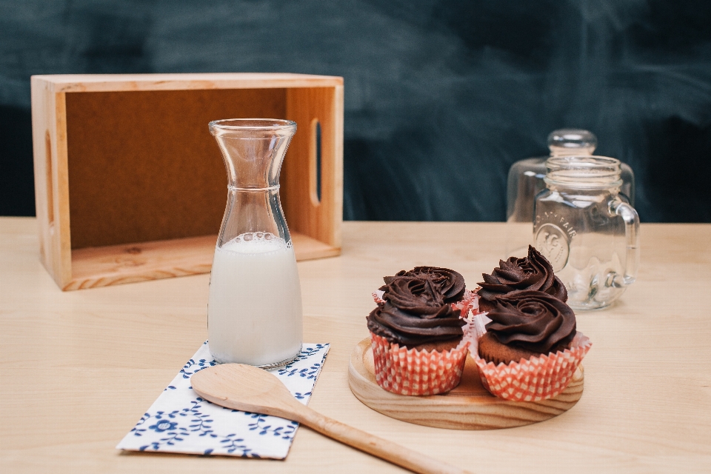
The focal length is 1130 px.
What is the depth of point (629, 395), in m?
0.774
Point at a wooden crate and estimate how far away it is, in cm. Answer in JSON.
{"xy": [171, 169], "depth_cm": 125.7}
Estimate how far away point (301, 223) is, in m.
1.281
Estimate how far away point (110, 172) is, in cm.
121.7
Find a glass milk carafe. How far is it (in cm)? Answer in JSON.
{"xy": [254, 252], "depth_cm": 79.2}
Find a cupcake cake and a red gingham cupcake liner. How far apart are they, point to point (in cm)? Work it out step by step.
Cupcake cake: pixel (420, 332), depth ~ 71.8 cm
Red gingham cupcake liner: pixel (532, 373), depth ~ 71.0 cm
Offset in the image plane ~ 7.5 cm
Depth offset = 71.8 - 71.0 = 0.8 cm
Distance = sqrt(offset in the image plane**2 + depth offset**2) = sqrt(7.5**2 + 0.8**2) = 7.5 cm
